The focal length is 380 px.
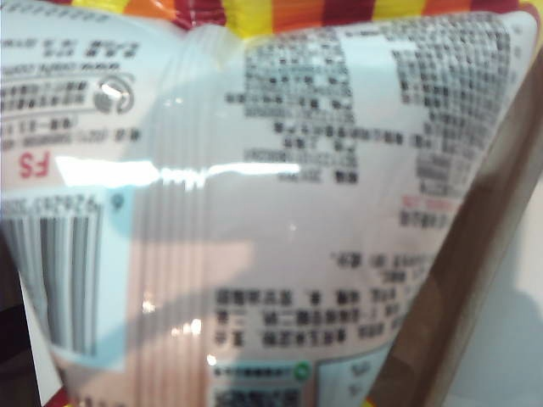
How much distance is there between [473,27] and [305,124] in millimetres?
43

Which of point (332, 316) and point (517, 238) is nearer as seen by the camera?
point (332, 316)

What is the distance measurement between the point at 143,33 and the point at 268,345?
60mm

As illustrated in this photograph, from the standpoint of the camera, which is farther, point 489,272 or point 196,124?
point 489,272

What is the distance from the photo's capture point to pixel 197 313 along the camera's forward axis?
0.187ft

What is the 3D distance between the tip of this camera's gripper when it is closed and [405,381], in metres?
0.103

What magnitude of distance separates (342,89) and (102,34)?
46 mm

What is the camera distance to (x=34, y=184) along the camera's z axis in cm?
6.2

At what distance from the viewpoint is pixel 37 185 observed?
2.44 inches

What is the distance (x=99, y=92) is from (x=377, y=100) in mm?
46

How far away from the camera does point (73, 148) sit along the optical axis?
0.062m

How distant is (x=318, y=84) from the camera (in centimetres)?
6.4

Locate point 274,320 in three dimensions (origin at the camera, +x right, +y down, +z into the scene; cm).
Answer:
(0.0, 1.8, 5.7)

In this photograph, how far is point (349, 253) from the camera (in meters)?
0.060

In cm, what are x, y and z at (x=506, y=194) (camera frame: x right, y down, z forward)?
(8.6, -0.3, 14.5)

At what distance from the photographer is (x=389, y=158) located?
6.3 cm

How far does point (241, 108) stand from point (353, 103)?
1.8 centimetres

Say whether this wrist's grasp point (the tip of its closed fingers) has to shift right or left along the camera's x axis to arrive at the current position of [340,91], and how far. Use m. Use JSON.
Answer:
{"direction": "right", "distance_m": 0.020}

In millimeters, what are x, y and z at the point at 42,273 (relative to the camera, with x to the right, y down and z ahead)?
(-37, 11, 62)

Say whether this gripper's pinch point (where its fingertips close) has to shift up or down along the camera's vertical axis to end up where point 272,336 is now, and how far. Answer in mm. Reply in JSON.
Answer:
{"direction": "up", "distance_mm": 17}

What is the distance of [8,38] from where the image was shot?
0.072m

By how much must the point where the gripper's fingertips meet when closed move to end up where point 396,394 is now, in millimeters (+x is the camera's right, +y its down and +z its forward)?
(61, 46, 71)

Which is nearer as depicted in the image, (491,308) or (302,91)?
(302,91)

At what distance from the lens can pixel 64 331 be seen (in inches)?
2.37

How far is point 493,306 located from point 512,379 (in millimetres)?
28
